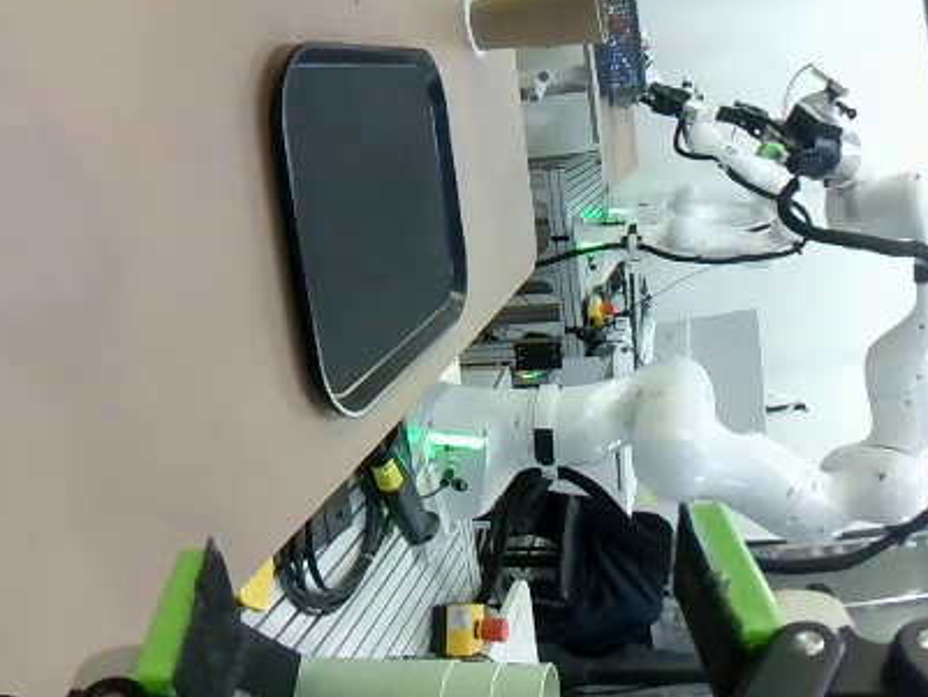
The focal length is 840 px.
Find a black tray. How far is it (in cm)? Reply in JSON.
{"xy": [371, 204], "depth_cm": 65.9}
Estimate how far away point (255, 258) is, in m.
0.490
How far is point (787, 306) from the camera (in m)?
3.871
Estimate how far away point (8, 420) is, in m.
0.293
